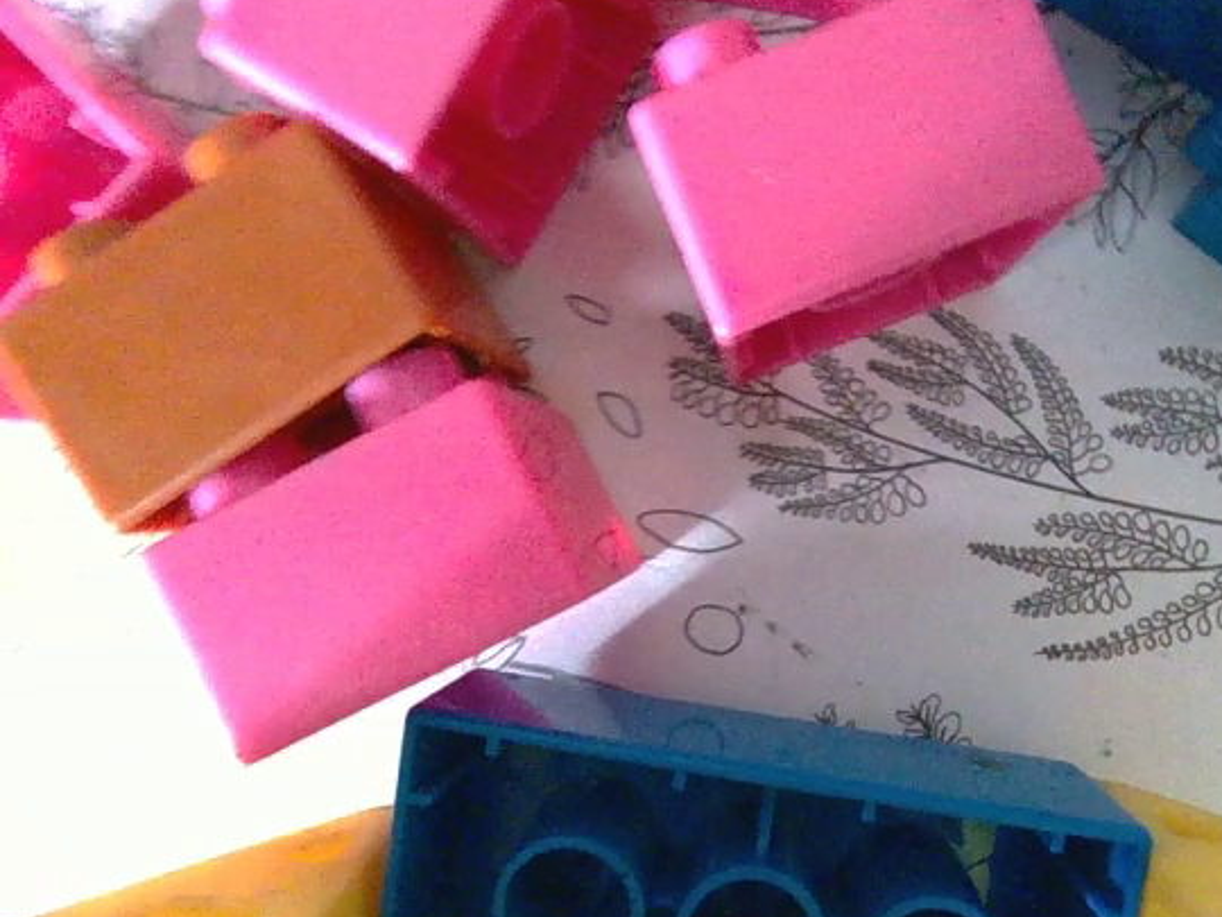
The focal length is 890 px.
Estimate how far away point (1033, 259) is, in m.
0.097
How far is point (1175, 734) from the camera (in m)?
0.097
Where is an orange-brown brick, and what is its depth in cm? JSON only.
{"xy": [193, 329], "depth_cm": 6.8}
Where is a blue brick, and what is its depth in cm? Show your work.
Pixel: (625, 872)
Endpoints: (390, 862), (1146, 862)
Span in the image = 1146 - 390 = 756 px
Actual span ≈ 6.5 cm
Depth = focal length · actual span / span in the image = 890 · 6.5 / 756 = 7.7 cm
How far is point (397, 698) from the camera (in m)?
0.099
